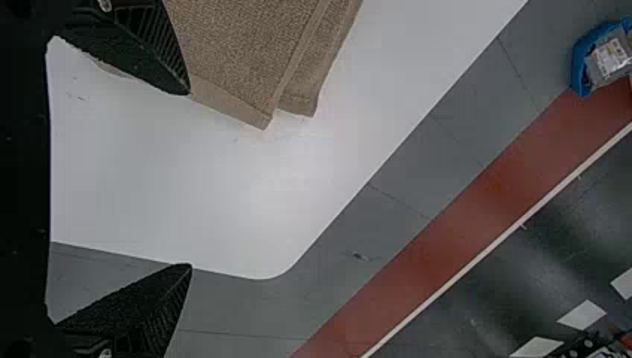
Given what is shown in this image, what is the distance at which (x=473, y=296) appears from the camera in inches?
118.45

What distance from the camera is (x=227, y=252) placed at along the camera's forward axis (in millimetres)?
358

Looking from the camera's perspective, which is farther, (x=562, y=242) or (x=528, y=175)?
(x=562, y=242)

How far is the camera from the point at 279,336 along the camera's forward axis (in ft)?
7.054

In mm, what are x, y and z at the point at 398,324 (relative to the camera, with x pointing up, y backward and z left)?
(-1262, -2770, -670)

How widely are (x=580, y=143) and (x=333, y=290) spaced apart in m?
1.860

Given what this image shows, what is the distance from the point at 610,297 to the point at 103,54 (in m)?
7.545

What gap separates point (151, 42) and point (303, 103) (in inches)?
5.53

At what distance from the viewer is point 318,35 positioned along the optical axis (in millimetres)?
245

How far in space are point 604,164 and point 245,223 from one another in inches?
119.50

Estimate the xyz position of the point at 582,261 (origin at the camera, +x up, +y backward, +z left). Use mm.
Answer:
(-959, -3651, -2975)

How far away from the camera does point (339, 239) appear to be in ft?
5.780

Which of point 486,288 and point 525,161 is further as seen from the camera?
point 486,288

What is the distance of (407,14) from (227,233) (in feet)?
0.883

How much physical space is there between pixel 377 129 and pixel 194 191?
0.187 metres

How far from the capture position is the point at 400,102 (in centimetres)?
31.9

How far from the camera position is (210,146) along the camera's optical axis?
276 millimetres

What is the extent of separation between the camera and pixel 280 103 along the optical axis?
0.867 feet

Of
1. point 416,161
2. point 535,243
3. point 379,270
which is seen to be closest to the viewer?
point 416,161

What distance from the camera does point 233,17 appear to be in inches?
8.47

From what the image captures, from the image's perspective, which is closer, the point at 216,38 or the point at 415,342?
the point at 216,38

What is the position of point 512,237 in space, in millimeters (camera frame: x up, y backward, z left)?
(-481, -2563, -1524)

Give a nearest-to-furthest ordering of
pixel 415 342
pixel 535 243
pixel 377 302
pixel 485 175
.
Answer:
pixel 485 175, pixel 377 302, pixel 535 243, pixel 415 342
